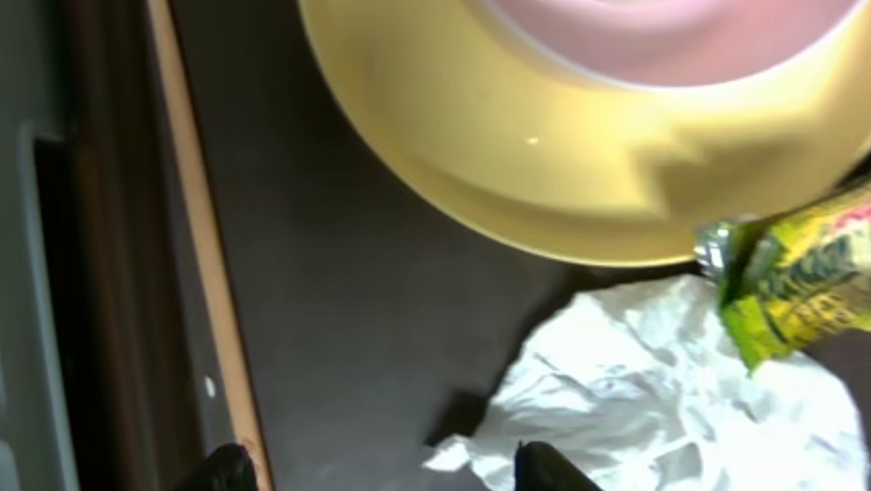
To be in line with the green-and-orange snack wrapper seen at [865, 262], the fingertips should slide 14.5cm right.
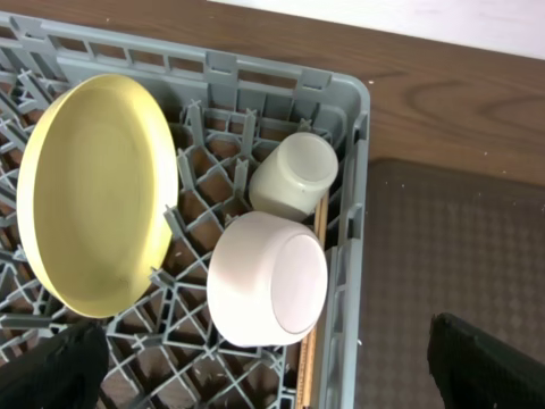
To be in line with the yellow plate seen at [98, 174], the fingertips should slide 13.1cm left.
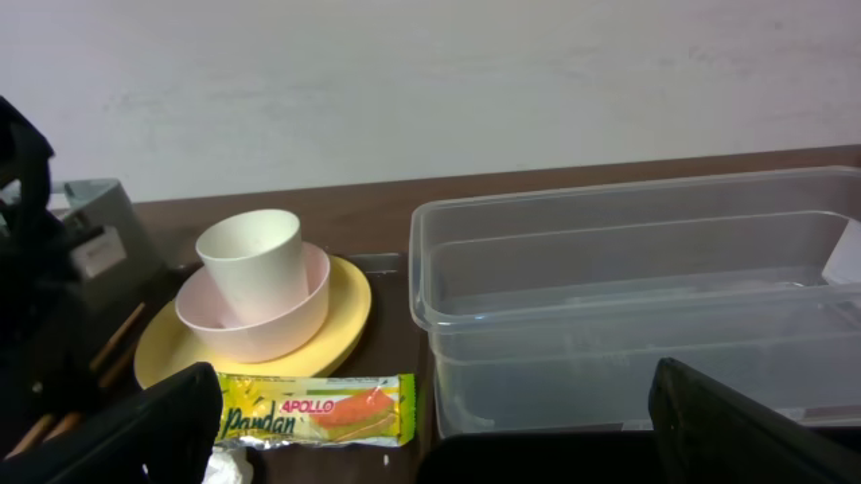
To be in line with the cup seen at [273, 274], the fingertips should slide 11.0cm left.
